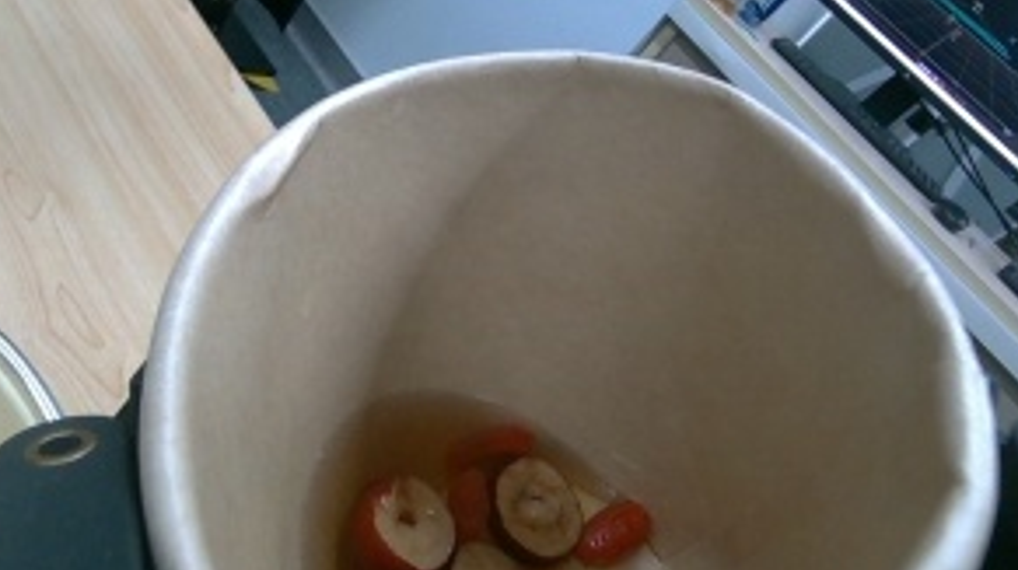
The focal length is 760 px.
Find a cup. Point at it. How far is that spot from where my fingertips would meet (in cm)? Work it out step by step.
Where the fingertips would meet: at (520, 292), depth ≈ 11.2 cm
Cup: at (631, 264), depth ≈ 11.2 cm
Ahead = object depth - fingertip depth = 11.2 - 11.2 = 0.0 cm
Right of the fingertips ≈ 1.6 cm
Down from the fingertips ≈ -0.4 cm
Total distance = sqrt(ahead^2 + right^2 + down^2) = sqrt(0.0^2 + 1.6^2 + (-0.4)^2) = 1.6 cm
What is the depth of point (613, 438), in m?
0.13
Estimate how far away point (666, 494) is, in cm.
12.4
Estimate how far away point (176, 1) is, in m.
0.55
